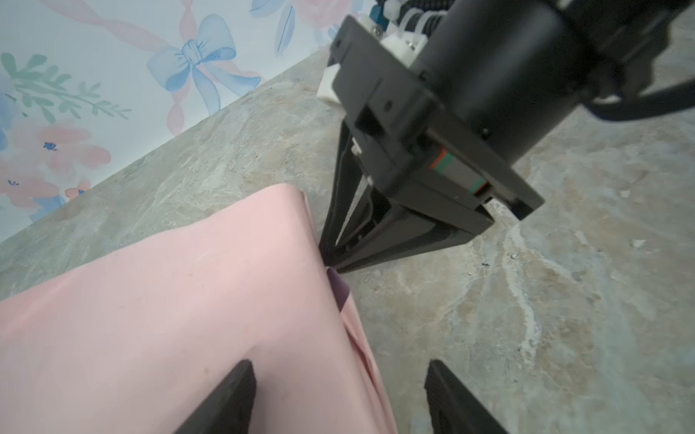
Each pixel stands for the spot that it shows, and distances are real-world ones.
- What's the as-the-crow-flies distance from point (342, 11) to point (437, 365)? No need to be exact. Spell it out.
- six hundred fifty-four millimetres
- Is it the case that point (437, 365) is closer to the camera than point (178, 217)?
- yes
- Point (342, 11) is how far from the camera? No need to be exact. Spell it out.
- five hundred fifty-five millimetres
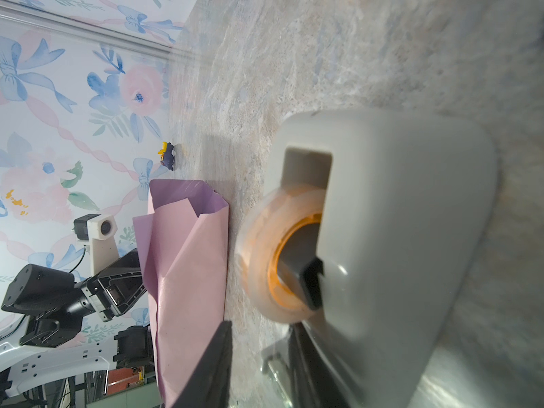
- What's the as-the-crow-flies distance from point (189, 98) to point (312, 202)? No need to be exact. Spell it out.
- four hundred forty-six millimetres
- Is it the case that point (107, 130) is closer to the camera than point (504, 245)?
- no
- Point (189, 98) is how far from the camera? No need to be exact. Spell it out.
- four hundred thirty-six millimetres
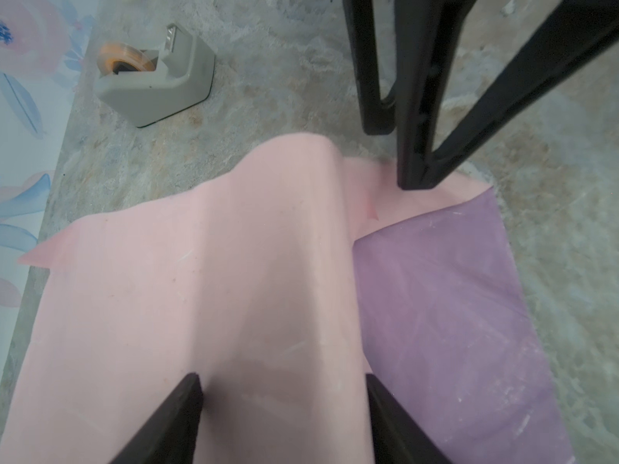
- What's the as-the-crow-flies distance from point (587, 190) to point (240, 79)? No need to be exact. Spell it out.
- two hundred forty-one millimetres
- Is it the case that point (144, 309) is closer to the camera than point (419, 438)?
- no
- Point (100, 319) is how far from the camera? No need to be exact. Spell it out.
- one hundred twenty-one millimetres
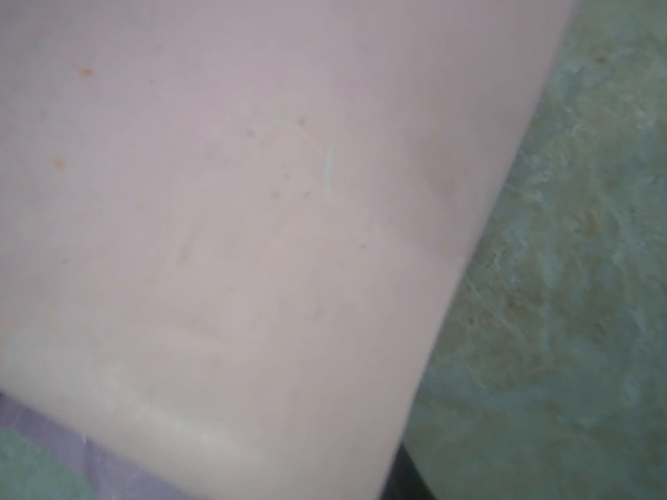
- What's the as-the-crow-flies distance from point (580, 423) to point (622, 309)? No need to be exact. Spell it out.
- forty-eight millimetres
- Is it the case that point (551, 128) is closer to the camera than point (580, 423)?
- no
- Point (560, 183) is how far from the camera? No need to be exact. Spell it out.
- one hundred thirty-two millimetres
